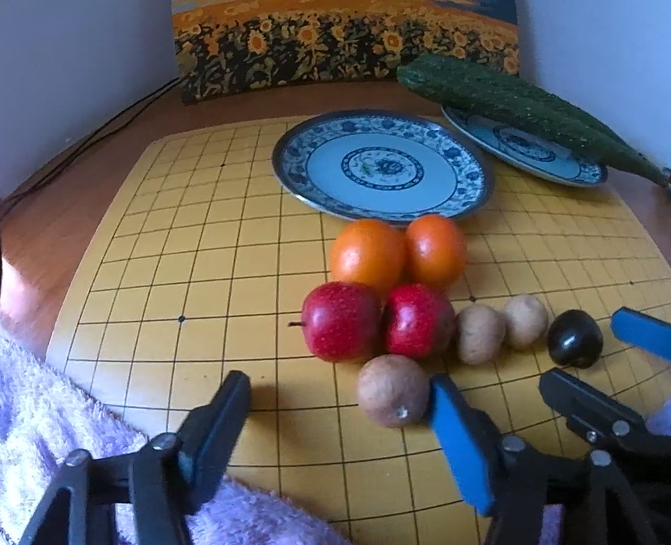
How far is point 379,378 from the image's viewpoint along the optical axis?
0.101m

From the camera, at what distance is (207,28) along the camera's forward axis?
29.1 cm

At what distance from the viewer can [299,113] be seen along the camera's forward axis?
295 millimetres

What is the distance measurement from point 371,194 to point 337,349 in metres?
0.113

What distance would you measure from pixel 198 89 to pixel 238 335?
1.141 ft

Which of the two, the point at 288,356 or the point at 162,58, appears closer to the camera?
the point at 288,356

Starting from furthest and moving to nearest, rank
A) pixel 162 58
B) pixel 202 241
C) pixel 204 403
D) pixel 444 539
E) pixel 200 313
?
1. pixel 162 58
2. pixel 202 241
3. pixel 200 313
4. pixel 204 403
5. pixel 444 539

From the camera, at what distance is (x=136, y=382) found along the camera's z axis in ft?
0.394

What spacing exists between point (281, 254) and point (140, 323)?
8.3 cm

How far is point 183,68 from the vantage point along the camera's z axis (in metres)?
0.313

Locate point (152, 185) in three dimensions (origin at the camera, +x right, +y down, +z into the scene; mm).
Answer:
(-142, -70, 218)

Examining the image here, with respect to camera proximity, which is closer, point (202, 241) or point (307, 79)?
point (202, 241)

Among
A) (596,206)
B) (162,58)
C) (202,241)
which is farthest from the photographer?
(162,58)

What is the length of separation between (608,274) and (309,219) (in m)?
0.204

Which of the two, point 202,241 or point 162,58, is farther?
point 162,58

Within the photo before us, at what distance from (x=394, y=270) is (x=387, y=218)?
5.0 centimetres

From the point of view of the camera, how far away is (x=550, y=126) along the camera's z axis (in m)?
0.218

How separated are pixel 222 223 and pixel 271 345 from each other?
0.089m

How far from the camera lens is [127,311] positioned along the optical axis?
14.5 centimetres

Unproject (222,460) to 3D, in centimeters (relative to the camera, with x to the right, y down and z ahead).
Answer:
(-3.3, 5.4, 7.8)

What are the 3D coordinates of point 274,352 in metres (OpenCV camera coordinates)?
(-0.026, 0.034, 0.132)

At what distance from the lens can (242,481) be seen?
96mm

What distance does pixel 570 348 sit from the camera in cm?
11.1
